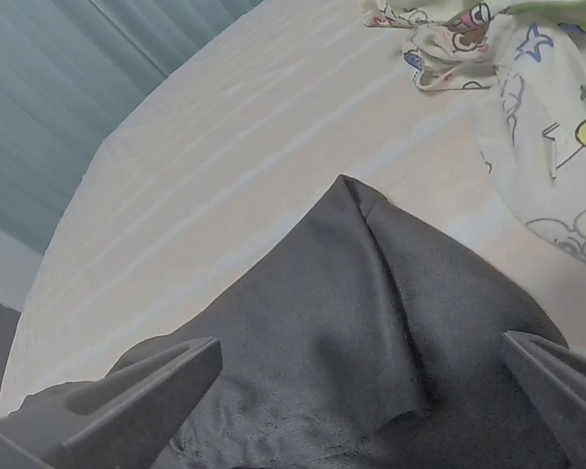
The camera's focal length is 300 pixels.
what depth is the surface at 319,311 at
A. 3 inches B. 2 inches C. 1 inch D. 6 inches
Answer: D. 6 inches
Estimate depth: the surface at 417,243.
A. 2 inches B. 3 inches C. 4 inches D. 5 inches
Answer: D. 5 inches
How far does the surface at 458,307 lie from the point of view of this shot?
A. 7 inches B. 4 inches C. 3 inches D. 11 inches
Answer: B. 4 inches
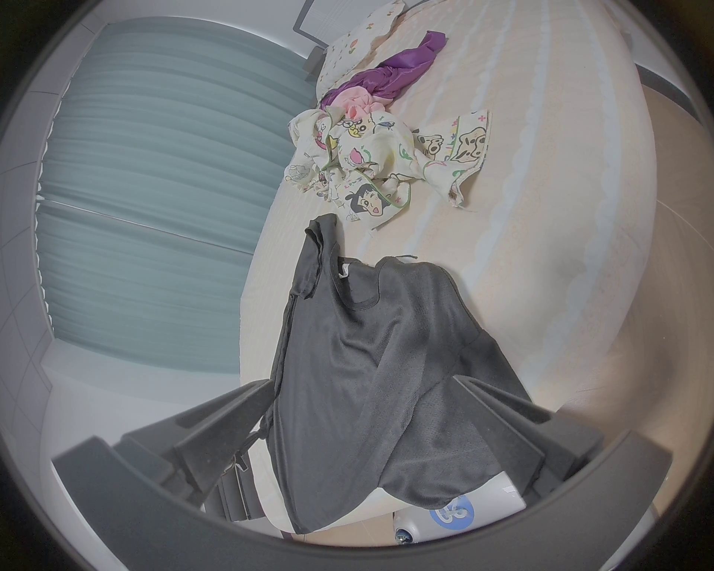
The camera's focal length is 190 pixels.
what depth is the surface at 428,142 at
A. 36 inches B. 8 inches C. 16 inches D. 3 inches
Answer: B. 8 inches
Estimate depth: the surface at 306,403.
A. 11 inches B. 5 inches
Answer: A. 11 inches
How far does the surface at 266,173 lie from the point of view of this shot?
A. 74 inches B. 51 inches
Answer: B. 51 inches
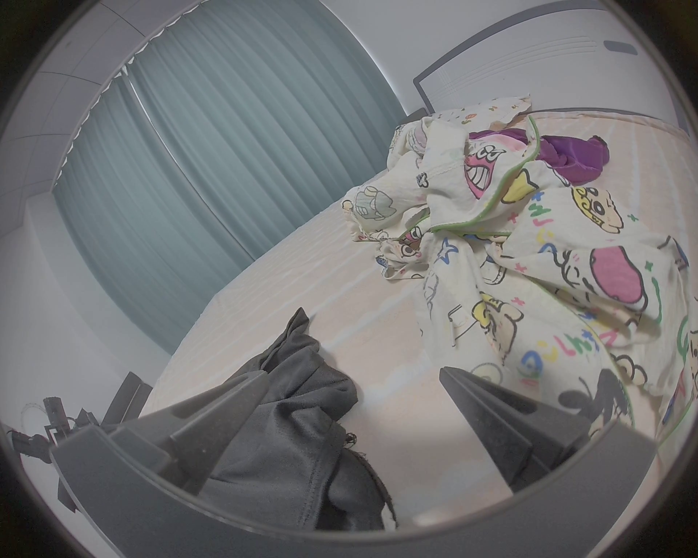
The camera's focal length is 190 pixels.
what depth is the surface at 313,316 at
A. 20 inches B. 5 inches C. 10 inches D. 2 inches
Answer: C. 10 inches
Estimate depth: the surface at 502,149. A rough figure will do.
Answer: 3 inches
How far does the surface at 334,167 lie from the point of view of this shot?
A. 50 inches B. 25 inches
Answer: A. 50 inches
